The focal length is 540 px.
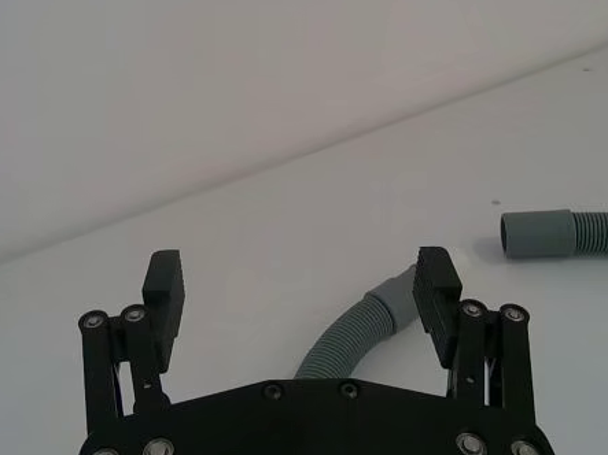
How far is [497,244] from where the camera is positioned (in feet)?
1.12

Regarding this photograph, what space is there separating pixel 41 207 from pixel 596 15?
53.6 cm

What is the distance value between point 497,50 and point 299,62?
0.21 m

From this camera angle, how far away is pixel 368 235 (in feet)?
1.16

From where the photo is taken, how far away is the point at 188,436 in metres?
0.10

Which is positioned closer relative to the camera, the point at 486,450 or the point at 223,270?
the point at 486,450

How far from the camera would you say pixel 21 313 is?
0.31 m

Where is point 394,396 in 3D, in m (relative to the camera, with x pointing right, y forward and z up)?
(0.018, 0.112, -0.034)

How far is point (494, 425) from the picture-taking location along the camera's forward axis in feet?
0.35

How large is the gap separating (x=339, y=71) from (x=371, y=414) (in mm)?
363

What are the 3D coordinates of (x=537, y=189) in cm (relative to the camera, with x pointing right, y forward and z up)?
(16.5, 38.7, 2.7)

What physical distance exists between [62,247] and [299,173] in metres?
0.18

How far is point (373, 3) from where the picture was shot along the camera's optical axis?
413 mm

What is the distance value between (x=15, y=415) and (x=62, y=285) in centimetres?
9.2

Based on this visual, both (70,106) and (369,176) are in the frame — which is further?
(369,176)

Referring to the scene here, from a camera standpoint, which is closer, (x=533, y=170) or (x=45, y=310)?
(x=45, y=310)

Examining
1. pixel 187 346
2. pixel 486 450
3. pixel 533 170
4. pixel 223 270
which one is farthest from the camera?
pixel 533 170

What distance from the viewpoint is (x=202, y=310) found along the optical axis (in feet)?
0.99

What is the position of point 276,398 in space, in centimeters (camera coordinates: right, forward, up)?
(-0.6, 10.9, -3.4)

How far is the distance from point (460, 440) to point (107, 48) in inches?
12.20

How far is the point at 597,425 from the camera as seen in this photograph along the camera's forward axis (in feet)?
0.78

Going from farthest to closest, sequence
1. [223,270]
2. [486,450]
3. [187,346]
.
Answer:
[223,270]
[187,346]
[486,450]

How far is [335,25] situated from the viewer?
406 mm
